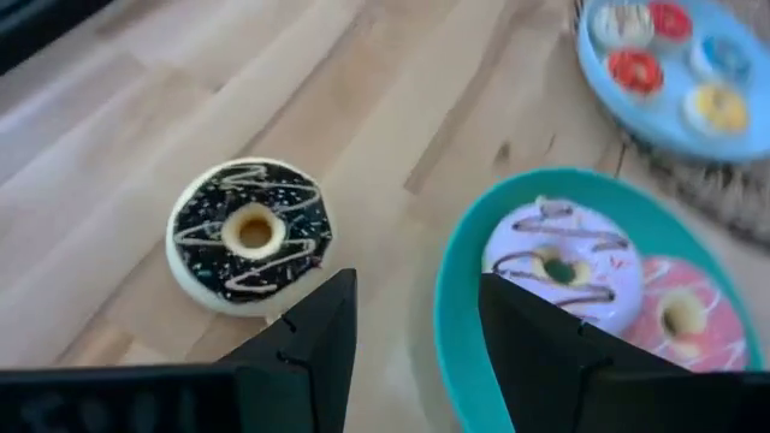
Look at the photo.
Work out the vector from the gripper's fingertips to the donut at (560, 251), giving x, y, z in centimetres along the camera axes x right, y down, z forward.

(8.7, -0.3, 11.0)

